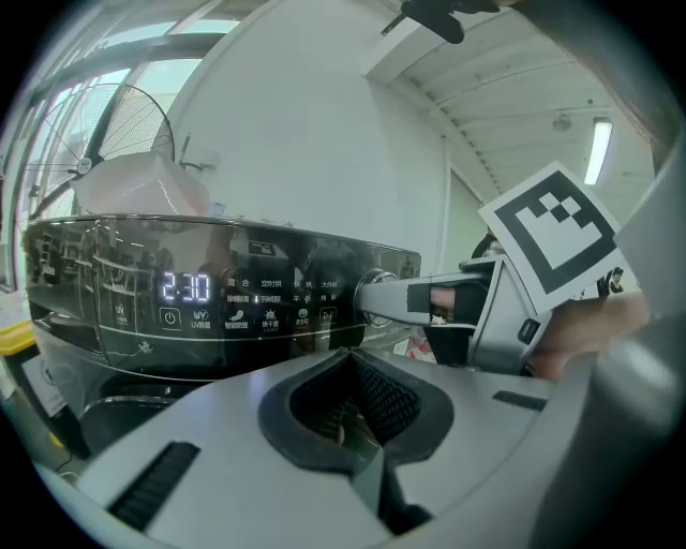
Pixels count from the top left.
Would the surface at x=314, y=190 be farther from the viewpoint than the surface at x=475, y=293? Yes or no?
yes
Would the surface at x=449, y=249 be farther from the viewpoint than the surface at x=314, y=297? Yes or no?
yes
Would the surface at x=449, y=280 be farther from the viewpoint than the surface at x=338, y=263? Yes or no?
no
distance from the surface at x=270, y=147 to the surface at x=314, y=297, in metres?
0.928 m
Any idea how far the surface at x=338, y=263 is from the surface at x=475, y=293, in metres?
0.114 m
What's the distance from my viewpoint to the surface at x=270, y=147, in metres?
0.675 m
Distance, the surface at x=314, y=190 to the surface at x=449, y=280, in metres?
0.913 m
